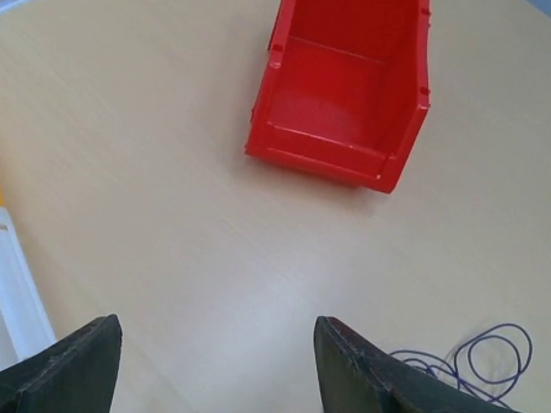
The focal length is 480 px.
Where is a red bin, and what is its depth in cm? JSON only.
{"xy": [339, 112], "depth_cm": 42.8}
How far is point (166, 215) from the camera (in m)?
0.363
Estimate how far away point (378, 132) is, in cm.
40.6
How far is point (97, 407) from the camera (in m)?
0.126
